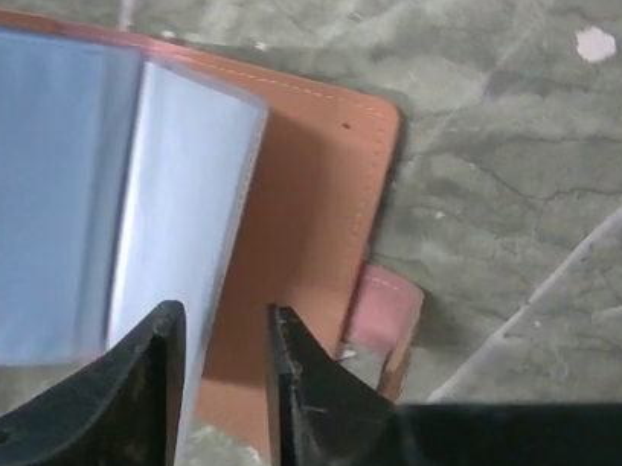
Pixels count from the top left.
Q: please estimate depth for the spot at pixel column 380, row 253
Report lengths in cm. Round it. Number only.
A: 17
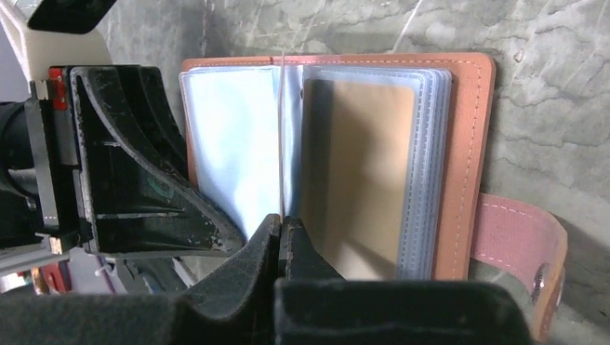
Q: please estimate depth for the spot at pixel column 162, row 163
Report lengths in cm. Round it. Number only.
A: 21
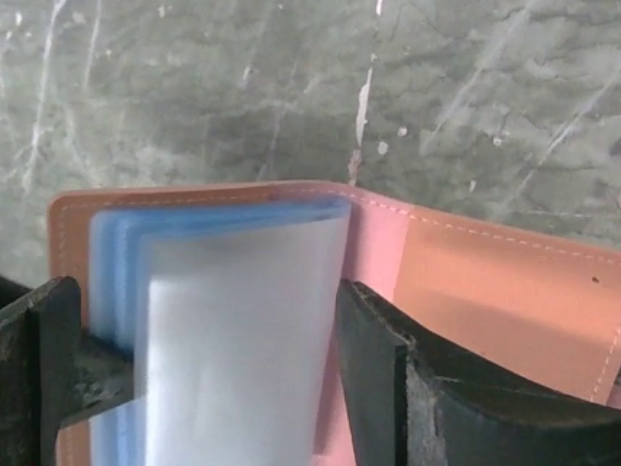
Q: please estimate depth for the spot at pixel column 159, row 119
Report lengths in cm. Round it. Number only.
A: 26
